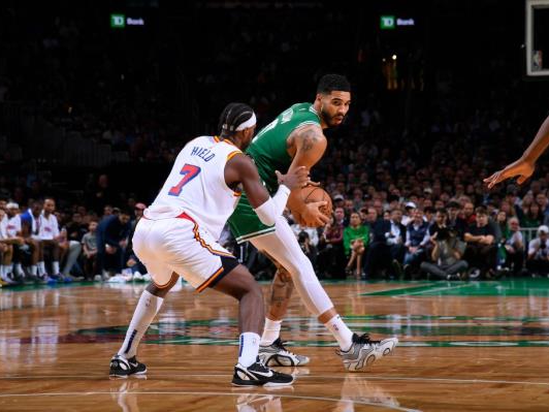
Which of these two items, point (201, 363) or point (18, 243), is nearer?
point (201, 363)

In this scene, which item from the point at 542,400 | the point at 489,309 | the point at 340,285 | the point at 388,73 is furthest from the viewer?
the point at 388,73

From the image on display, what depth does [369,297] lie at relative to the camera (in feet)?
51.4

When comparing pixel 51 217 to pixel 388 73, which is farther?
pixel 388 73

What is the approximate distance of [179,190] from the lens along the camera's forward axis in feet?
23.2

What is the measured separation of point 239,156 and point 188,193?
1.43 feet

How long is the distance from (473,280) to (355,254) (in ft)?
8.95

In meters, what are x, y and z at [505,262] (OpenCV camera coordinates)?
(4.82, 1.19, 21.66)

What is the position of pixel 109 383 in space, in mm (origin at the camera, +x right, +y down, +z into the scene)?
(-1108, 1195, 7010)

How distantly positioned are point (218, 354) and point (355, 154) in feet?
64.3

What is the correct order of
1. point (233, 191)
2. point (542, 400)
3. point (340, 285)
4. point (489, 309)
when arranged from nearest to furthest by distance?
point (542, 400)
point (233, 191)
point (489, 309)
point (340, 285)

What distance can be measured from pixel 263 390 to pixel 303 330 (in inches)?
158

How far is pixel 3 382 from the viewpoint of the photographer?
707 centimetres

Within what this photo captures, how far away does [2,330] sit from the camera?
36.1 ft

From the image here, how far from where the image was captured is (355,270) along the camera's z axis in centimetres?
2276

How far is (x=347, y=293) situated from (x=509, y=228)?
598cm

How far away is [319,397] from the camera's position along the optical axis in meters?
6.28

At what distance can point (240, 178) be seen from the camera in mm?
6937

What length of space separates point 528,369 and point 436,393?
1343 mm

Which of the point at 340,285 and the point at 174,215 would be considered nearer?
the point at 174,215

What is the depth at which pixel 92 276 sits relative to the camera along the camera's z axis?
77.5ft

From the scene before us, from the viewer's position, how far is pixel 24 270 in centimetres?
2227

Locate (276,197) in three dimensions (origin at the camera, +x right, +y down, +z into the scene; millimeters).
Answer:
(11, -56, 7071)
